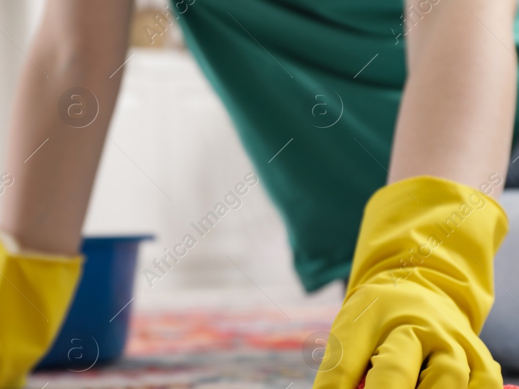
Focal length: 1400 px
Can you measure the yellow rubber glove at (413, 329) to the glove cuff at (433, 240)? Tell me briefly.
Just about 9 cm.
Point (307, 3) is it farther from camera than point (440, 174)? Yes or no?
yes
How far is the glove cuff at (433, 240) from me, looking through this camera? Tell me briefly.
Looks like 104 cm.
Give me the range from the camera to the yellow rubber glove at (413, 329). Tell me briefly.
Its depth is about 98 cm.
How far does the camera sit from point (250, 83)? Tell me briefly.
That's 176 cm.
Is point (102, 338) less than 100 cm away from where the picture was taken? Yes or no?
no
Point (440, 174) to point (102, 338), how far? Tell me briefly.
approx 79 cm
